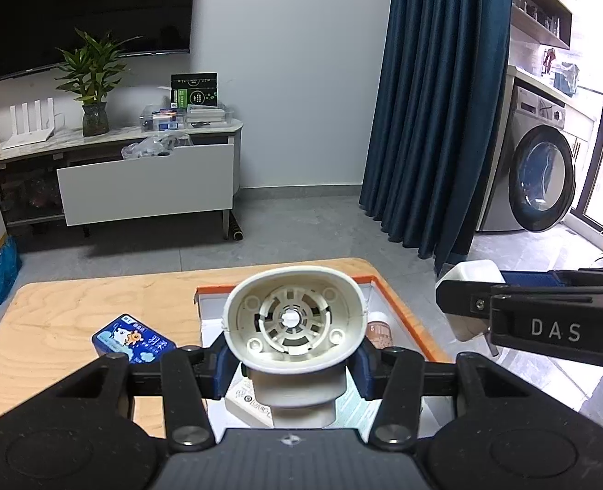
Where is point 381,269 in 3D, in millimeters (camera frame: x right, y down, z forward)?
(307, 93, 1294)

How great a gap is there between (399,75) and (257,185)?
2.869 feet

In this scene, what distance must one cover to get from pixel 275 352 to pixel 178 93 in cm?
140.2

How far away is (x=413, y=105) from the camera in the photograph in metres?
1.271

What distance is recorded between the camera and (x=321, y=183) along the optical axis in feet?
5.925

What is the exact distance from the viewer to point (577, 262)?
1.592m

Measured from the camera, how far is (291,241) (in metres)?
1.417

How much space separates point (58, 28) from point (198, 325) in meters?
1.395

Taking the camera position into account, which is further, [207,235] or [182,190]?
[207,235]

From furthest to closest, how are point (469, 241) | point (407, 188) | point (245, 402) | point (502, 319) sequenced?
point (407, 188), point (469, 241), point (245, 402), point (502, 319)

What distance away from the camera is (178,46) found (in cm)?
116.9

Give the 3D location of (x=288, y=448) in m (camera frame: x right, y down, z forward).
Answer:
(-0.002, 0.037, 0.055)

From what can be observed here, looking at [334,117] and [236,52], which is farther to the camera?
[334,117]

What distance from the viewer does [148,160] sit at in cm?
99.6

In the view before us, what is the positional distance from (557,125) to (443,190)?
1.068 m

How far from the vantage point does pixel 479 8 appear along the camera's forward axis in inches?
34.20

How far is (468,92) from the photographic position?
3.466ft

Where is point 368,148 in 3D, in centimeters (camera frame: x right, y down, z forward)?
(35.9, -52.1, 177.9)

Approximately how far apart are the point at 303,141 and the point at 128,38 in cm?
96.3

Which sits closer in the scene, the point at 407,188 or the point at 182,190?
the point at 182,190

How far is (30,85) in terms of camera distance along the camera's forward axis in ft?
3.306

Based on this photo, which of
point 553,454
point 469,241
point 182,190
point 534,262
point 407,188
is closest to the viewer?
point 553,454

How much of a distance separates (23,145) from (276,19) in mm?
1190
